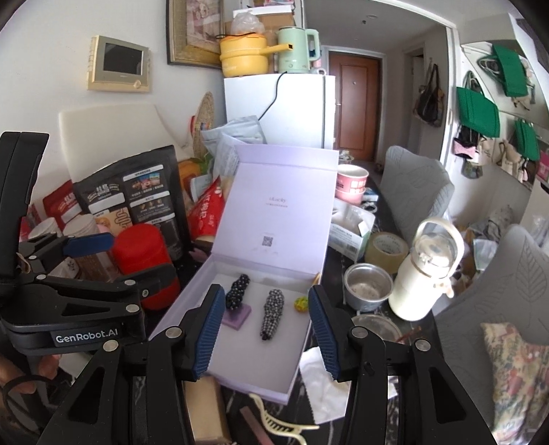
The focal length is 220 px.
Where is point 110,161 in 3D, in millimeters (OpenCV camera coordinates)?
(-396, -153, 415)

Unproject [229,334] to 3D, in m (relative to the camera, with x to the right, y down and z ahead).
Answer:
(-0.076, 0.191, 0.339)

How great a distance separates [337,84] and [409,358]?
4.038 m

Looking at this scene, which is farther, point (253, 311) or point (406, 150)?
point (406, 150)

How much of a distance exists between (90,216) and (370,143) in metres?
4.085

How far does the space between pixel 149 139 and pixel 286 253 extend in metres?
0.512

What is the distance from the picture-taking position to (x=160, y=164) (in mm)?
383

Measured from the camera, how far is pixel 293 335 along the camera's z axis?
33.8cm

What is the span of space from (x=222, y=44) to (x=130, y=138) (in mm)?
683

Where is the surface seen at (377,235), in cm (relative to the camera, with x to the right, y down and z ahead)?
(25.0, 3.0, 49.7)

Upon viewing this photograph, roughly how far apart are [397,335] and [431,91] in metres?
2.257

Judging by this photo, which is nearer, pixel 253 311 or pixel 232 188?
pixel 253 311

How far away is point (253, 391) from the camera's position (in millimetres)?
232

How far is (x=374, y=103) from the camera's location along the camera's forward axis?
3121mm

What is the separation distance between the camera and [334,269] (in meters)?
0.477

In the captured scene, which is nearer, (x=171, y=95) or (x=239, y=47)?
(x=171, y=95)

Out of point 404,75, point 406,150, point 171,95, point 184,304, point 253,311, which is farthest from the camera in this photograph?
point 404,75

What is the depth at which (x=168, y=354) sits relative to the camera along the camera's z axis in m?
0.061

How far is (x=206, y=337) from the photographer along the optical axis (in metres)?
0.081

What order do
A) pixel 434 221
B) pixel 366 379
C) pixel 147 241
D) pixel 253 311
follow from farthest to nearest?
pixel 253 311 → pixel 147 241 → pixel 434 221 → pixel 366 379

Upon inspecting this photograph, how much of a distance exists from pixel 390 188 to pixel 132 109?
0.920 metres

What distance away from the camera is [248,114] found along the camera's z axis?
93.6cm

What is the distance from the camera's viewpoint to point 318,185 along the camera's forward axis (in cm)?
44.6
